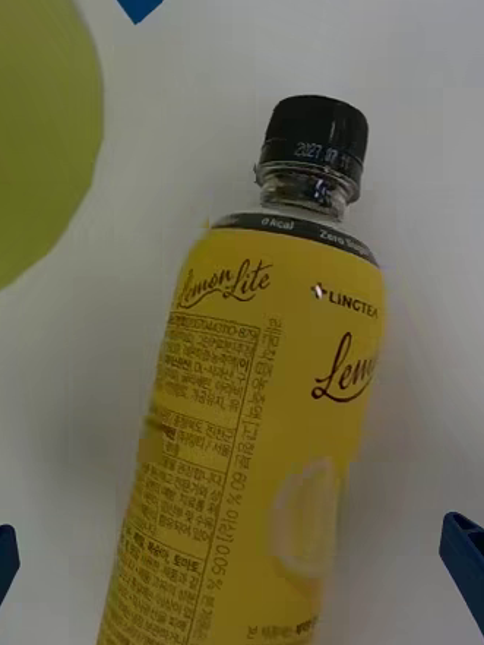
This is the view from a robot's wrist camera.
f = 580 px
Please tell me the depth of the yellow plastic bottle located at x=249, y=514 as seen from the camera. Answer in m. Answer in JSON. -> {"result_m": 0.140}
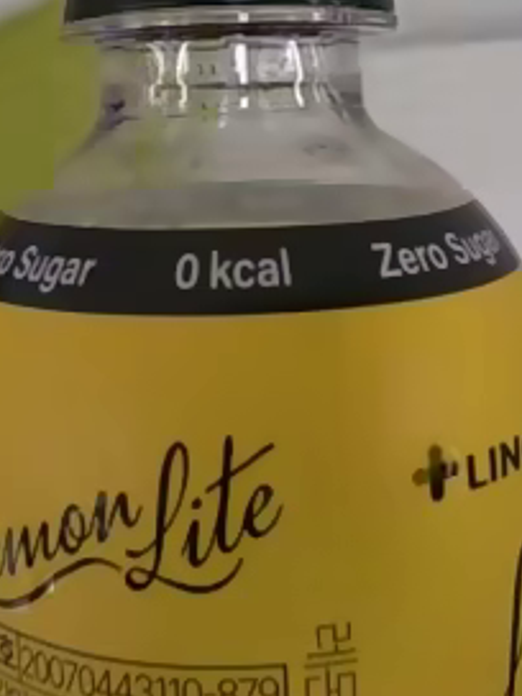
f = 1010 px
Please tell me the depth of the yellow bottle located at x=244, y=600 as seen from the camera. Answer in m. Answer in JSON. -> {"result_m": 0.116}
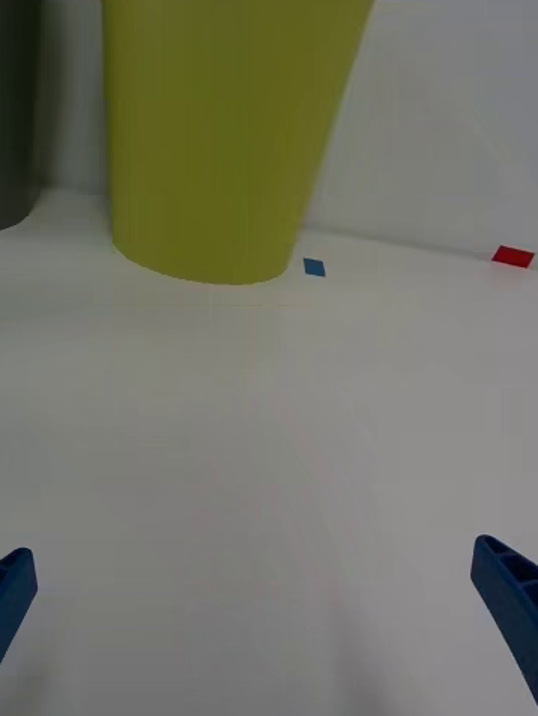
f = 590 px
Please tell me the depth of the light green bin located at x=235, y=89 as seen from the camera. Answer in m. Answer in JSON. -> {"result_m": 0.387}
